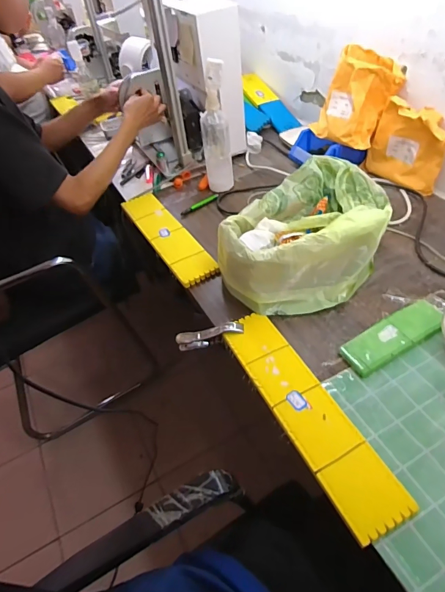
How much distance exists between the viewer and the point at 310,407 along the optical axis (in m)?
0.524

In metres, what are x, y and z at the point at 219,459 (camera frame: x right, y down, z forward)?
(-0.009, 0.510, 1.190)

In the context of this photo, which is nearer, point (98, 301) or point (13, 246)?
point (13, 246)

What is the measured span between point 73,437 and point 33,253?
1.964ft

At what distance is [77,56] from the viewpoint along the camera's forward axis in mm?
1314

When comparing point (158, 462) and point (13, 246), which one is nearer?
point (13, 246)

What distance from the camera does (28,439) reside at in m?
1.218

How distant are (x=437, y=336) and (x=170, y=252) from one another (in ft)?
1.657

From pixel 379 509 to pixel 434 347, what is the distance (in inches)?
10.24

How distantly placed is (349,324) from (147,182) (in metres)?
0.676

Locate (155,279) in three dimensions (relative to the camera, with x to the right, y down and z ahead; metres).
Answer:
(-0.231, -0.056, 1.316)

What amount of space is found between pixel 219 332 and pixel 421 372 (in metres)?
0.311

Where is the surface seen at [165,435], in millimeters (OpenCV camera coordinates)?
(-182, 449, 1226)

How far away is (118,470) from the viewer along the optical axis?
114.9 cm

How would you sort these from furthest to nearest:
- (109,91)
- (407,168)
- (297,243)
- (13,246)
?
1. (109,91)
2. (13,246)
3. (407,168)
4. (297,243)

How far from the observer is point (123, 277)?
107.1 cm

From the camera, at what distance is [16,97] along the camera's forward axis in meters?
1.367

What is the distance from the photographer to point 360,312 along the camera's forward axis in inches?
25.30

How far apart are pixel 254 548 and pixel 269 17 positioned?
4.263 ft

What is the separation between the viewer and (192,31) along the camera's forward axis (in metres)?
0.824

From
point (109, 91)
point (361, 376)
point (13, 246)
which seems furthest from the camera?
point (109, 91)

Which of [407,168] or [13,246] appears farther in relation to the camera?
[13,246]

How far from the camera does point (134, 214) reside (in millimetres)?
891
